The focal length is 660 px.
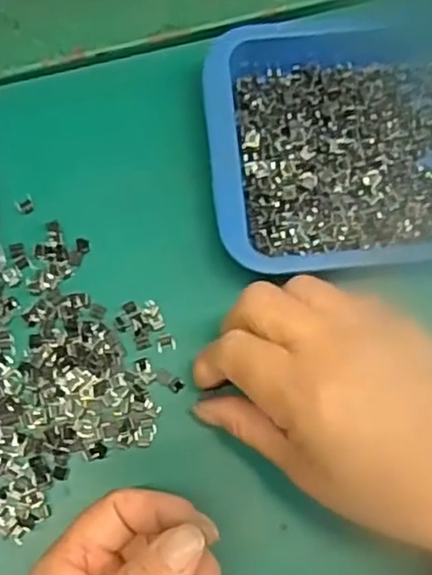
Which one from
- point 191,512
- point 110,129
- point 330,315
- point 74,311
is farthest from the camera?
point 110,129

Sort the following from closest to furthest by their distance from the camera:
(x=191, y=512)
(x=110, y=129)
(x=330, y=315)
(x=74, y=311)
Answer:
1. (x=191, y=512)
2. (x=330, y=315)
3. (x=74, y=311)
4. (x=110, y=129)

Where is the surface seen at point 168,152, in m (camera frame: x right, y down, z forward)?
(-0.024, -0.063, 0.340)

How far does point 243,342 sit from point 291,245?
8.0 cm

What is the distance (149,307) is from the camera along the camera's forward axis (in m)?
0.31

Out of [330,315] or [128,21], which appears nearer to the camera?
[330,315]

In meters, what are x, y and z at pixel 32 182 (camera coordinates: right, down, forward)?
(-0.090, -0.049, 0.328)

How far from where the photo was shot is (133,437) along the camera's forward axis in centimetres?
29.3

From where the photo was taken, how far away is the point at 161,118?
1.129ft

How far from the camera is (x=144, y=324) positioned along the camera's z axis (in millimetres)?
311

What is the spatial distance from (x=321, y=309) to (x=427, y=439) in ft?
0.21

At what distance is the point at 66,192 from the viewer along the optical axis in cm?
33.0

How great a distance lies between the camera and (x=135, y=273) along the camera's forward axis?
321 millimetres

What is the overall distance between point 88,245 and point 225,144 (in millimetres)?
77

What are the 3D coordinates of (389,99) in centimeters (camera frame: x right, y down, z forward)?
(8.1, -8.6, 35.5)

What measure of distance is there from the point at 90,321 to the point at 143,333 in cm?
2.6

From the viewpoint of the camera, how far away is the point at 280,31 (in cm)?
34.5

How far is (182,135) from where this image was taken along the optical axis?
34.2cm

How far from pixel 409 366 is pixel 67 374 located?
148 millimetres

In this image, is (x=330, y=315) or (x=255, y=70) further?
(x=255, y=70)

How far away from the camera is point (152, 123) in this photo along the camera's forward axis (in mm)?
344

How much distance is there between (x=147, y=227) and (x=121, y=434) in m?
0.10

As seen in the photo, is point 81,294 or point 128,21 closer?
point 81,294
